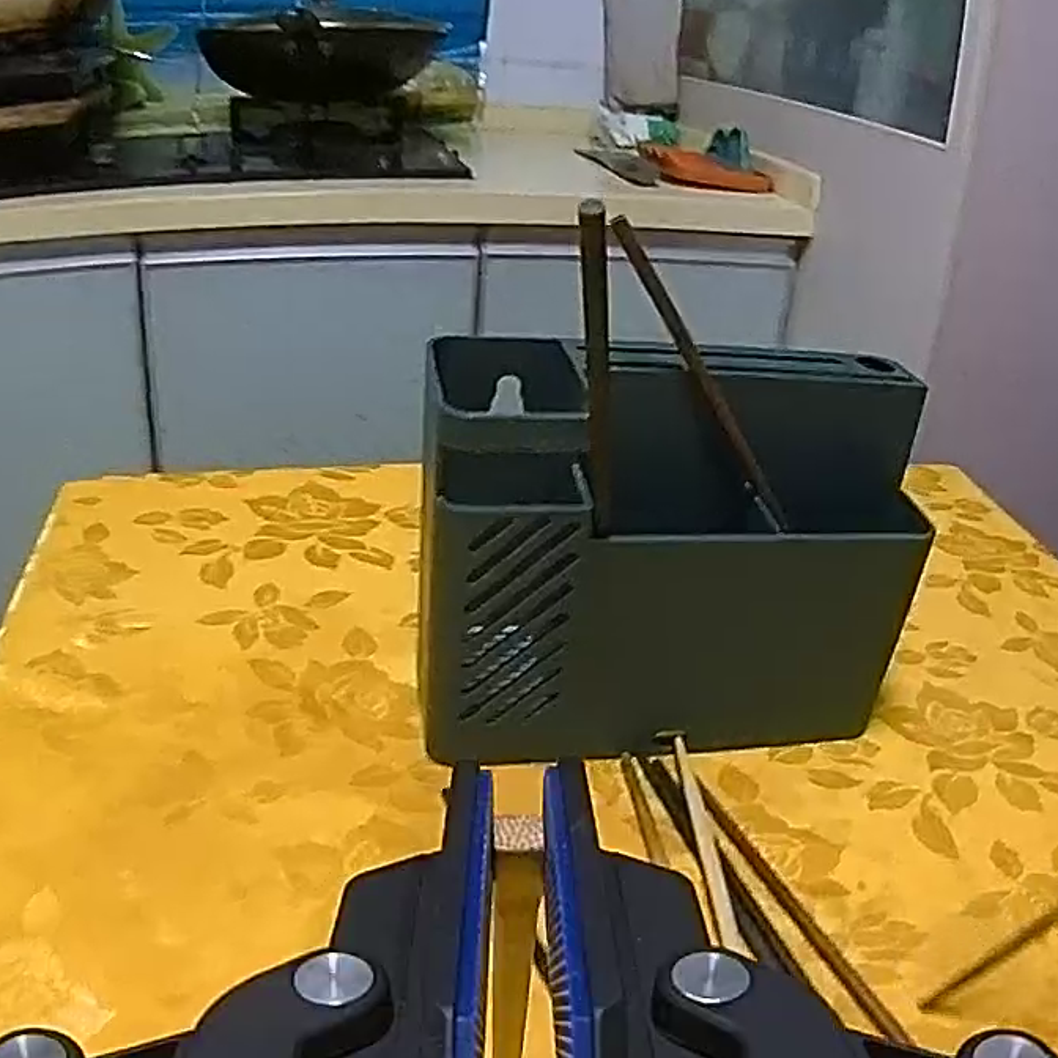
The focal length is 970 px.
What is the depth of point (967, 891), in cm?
35.2
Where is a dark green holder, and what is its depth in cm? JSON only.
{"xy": [720, 628], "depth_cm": 38.3}
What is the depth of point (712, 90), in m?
1.288
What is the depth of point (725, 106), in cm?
124.2
